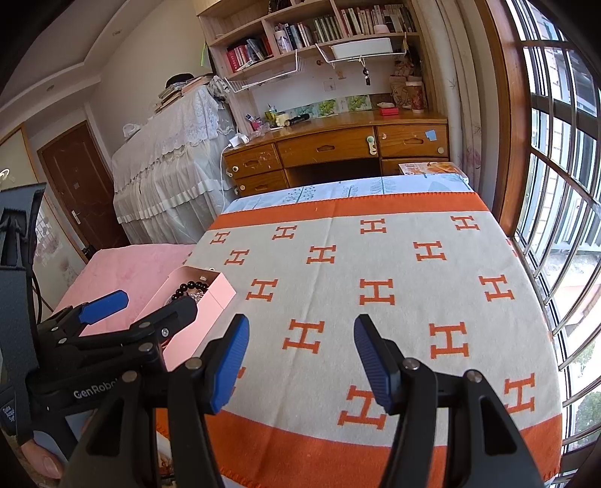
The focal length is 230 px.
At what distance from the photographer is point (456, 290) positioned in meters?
0.25

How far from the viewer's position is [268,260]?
40.7 centimetres

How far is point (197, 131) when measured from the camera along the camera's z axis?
115.3 centimetres

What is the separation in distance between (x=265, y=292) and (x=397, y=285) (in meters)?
0.19

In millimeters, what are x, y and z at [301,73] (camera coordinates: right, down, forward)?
(3, -1222, 1152)

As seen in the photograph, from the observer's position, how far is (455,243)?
11.98 inches

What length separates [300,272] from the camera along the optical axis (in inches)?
14.19

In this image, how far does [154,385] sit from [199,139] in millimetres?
1474

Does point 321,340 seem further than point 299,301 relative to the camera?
No

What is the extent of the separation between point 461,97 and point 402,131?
1.105ft

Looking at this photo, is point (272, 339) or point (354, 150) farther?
point (354, 150)

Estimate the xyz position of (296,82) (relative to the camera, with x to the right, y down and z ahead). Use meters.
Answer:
(-0.029, -1.177, 1.207)

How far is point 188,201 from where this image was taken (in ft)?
4.48

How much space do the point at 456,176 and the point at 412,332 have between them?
458 millimetres

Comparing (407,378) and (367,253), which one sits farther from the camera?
(367,253)

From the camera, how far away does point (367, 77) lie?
85.1 cm

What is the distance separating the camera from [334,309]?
0.29 meters

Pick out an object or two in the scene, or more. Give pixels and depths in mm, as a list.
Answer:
- wooden desk [338,127]: 910 mm
